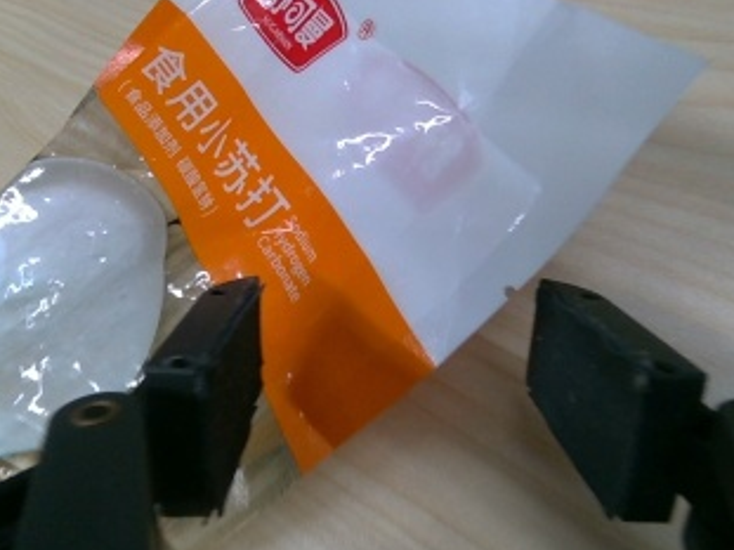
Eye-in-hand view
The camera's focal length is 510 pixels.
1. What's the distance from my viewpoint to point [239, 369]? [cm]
8.0cm
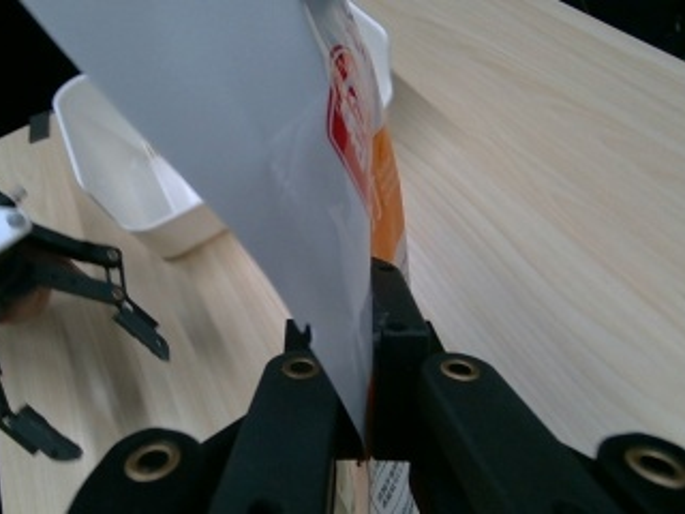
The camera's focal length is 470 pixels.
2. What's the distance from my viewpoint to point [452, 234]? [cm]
33.9cm
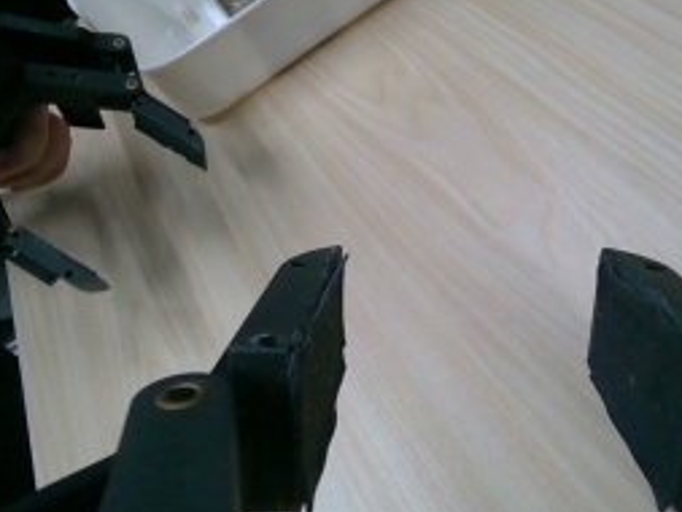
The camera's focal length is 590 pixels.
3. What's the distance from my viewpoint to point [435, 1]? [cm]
34.7cm
